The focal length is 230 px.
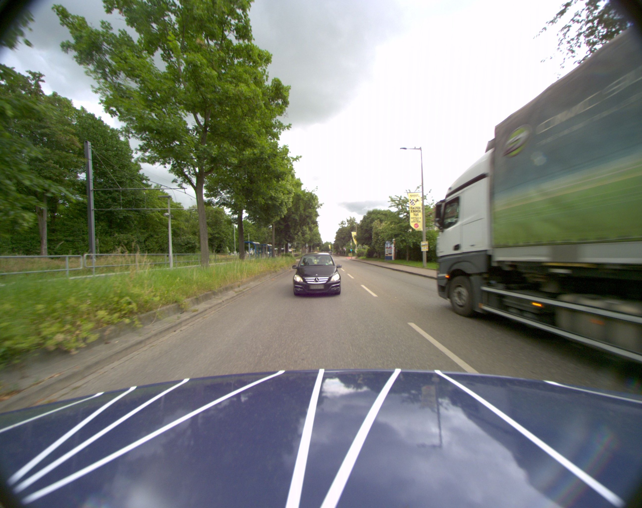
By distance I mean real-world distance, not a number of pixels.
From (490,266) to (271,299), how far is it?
672 cm

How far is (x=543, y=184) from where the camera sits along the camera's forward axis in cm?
350

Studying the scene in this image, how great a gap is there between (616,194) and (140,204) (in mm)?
31491

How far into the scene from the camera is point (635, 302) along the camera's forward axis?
2.43 metres

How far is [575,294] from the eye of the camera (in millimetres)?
3526

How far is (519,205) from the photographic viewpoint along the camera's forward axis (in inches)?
148

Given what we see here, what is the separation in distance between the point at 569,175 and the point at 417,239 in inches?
984

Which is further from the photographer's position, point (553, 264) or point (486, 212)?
point (486, 212)

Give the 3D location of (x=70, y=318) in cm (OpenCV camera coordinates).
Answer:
(-396, 98, 354)

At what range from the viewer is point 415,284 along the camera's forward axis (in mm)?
12058

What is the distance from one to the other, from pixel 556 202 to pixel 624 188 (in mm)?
691

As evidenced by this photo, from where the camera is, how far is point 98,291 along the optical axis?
4.18 meters

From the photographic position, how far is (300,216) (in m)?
28.5

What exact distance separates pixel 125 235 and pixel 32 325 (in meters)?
26.9

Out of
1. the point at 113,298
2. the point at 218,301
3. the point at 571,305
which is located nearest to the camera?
the point at 571,305

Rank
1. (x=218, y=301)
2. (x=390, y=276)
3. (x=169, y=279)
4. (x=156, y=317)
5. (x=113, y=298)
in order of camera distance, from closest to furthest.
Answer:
(x=113, y=298), (x=156, y=317), (x=169, y=279), (x=218, y=301), (x=390, y=276)

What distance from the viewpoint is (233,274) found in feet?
33.4

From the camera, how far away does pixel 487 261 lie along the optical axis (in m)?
4.52

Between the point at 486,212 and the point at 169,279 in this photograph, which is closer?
the point at 486,212

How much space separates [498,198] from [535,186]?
76cm

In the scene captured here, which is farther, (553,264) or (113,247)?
(113,247)

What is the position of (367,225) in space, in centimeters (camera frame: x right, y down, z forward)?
(868, -603, 4342)

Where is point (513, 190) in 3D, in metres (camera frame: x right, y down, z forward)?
(3.30, -1.15, 3.90)
